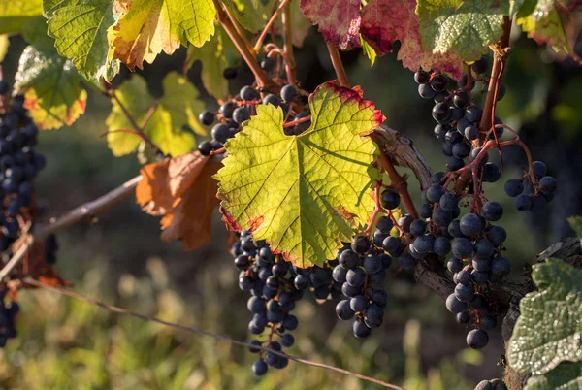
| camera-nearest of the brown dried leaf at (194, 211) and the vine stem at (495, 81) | vine stem |
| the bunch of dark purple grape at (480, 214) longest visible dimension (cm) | 17.1 |
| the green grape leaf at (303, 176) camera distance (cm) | 63.1 |
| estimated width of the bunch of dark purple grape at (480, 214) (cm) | 9.0 |
